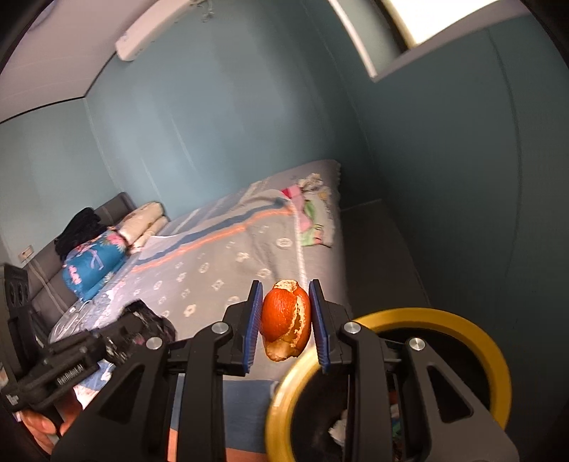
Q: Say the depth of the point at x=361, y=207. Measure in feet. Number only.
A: 5.6
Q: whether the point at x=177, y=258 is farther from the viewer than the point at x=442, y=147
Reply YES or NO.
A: YES
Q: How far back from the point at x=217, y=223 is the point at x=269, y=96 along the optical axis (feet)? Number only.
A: 1.3
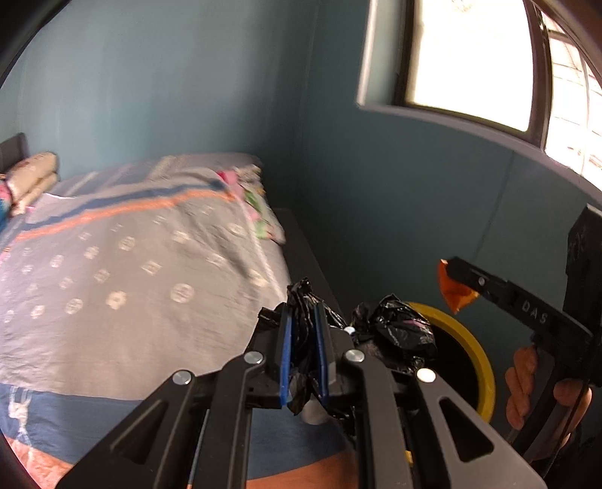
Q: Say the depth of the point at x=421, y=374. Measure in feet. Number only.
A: 0.2
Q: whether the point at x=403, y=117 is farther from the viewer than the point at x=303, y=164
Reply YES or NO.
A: NO
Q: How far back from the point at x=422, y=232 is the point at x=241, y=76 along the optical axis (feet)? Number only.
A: 2.1
